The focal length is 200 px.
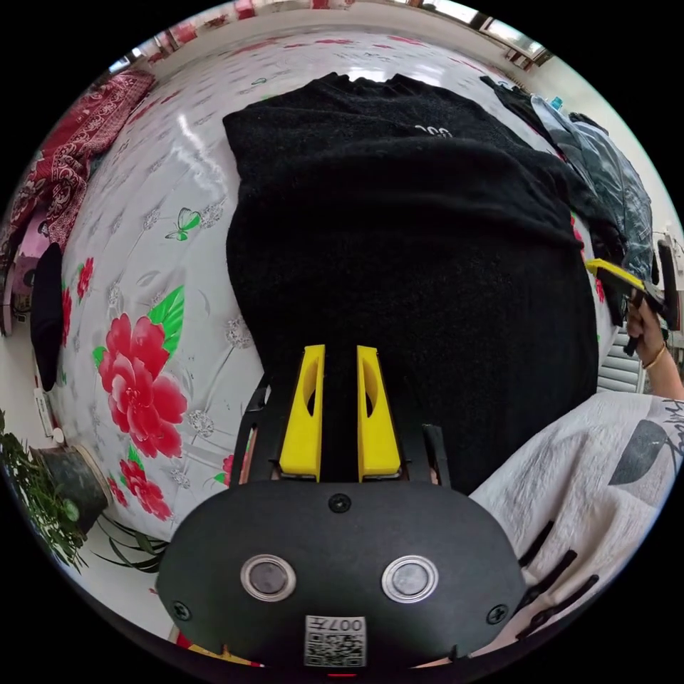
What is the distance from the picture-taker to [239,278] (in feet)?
0.483

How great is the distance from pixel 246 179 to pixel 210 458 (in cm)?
28.0

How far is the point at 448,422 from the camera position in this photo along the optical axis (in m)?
0.165

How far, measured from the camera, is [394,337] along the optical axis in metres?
0.154

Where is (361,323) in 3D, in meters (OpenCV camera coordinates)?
(0.014, -0.019, 0.153)

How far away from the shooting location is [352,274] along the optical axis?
0.147 m

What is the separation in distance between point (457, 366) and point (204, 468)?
27.8 cm

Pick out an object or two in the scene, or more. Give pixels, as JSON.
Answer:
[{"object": "floral glossy tablecloth", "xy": [142, 236]}]

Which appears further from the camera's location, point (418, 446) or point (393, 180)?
point (393, 180)

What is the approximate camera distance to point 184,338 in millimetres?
153

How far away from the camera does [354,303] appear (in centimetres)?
15.1

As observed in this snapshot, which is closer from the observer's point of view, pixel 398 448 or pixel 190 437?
pixel 398 448

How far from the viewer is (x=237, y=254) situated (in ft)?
0.478

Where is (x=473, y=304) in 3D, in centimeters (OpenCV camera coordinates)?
(11.8, -3.9, 15.7)

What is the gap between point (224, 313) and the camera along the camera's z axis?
6.10 inches

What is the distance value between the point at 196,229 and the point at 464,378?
29.9cm

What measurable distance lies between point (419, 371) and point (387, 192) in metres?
0.155
